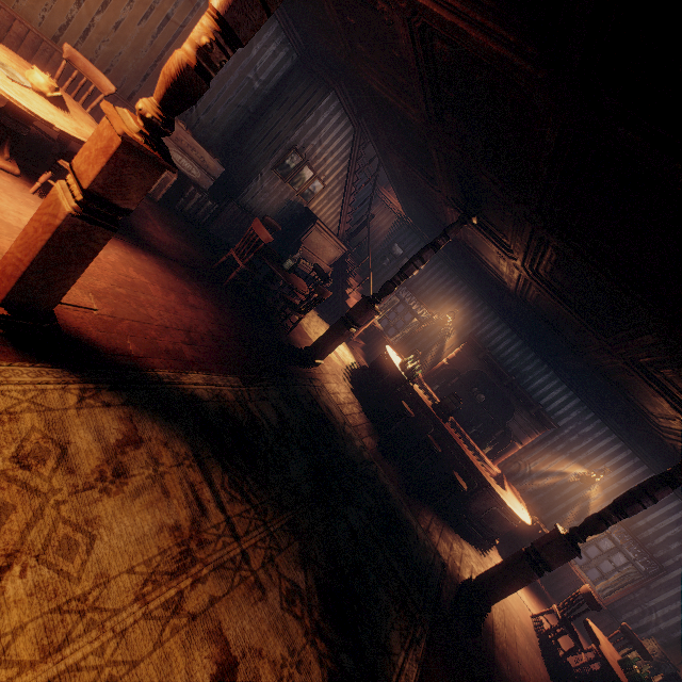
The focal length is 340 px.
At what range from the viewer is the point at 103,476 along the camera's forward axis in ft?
7.12

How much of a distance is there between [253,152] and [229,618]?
768 centimetres

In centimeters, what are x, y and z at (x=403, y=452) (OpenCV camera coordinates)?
(132, 236, 723)

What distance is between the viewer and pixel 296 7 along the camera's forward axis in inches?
220

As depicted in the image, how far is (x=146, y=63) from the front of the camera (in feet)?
18.6

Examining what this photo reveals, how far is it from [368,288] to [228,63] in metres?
6.91

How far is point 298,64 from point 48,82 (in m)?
5.14

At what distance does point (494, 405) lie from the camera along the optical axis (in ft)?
31.3

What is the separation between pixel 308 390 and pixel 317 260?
4.82 m

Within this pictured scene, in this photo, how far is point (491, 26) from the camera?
100.0 inches

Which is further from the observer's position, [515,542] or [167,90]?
[515,542]

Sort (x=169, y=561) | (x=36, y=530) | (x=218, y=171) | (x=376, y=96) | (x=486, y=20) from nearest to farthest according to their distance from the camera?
(x=36, y=530), (x=169, y=561), (x=486, y=20), (x=376, y=96), (x=218, y=171)

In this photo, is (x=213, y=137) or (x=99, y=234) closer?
(x=99, y=234)

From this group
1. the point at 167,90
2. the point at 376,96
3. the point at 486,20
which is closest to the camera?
the point at 167,90

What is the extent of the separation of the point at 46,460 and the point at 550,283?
6.21 meters

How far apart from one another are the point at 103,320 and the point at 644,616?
12211 millimetres

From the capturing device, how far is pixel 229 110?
6992mm

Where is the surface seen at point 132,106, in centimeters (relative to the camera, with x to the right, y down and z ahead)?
(-366, -413, 600)

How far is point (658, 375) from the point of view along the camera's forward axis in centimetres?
457

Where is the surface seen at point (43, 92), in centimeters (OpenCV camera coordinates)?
(-298, -249, 341)

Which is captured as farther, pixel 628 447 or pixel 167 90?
pixel 628 447

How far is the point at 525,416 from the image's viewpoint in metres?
8.93

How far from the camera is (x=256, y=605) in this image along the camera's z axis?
92.7 inches
